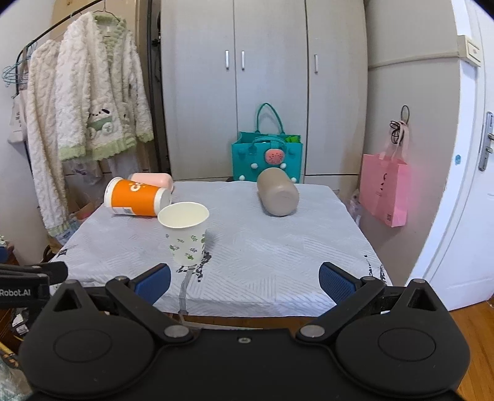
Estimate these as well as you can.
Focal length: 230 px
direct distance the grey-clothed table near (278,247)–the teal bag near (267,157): 0.590 meters
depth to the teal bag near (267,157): 0.898 meters
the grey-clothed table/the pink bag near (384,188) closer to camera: the grey-clothed table
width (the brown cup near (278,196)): 0.079 meters
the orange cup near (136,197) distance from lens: 0.435 meters
